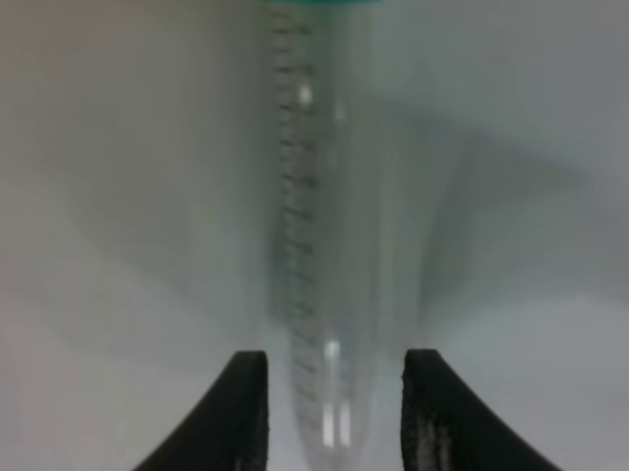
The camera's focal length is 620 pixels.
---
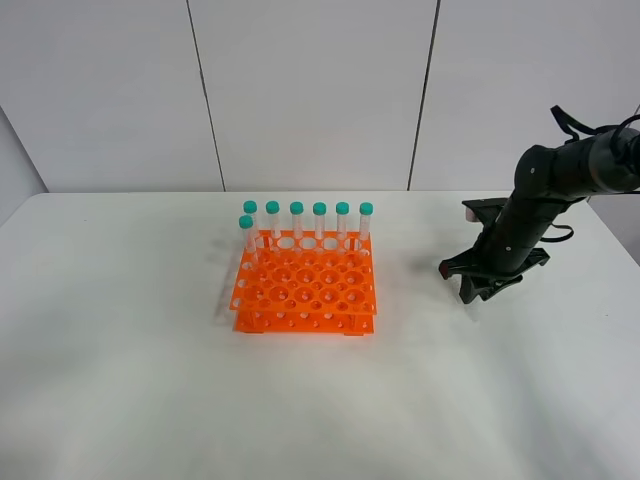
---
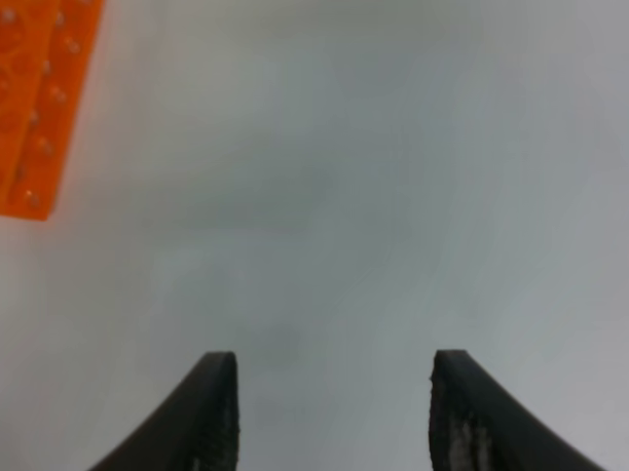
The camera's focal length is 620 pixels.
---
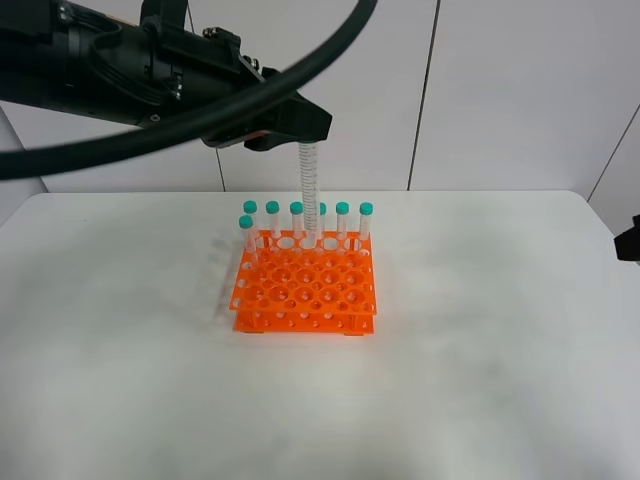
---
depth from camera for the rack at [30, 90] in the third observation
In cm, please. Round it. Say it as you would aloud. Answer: Thirty-seven centimetres.
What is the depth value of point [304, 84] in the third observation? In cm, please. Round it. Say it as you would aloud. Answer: Forty-one centimetres.
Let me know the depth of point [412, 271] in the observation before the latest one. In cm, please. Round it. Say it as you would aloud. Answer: Thirty-eight centimetres.
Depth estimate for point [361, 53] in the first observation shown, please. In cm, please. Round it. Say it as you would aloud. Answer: Twelve centimetres.
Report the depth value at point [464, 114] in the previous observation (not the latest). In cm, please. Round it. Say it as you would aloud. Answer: Thirty-nine centimetres.
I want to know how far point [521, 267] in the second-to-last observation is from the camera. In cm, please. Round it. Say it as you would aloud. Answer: Thirty-seven centimetres.
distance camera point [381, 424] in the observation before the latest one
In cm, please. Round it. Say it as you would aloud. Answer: Thirty-six centimetres.
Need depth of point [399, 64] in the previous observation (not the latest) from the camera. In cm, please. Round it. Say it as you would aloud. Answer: Forty centimetres.
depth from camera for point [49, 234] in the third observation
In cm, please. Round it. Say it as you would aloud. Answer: Forty centimetres.
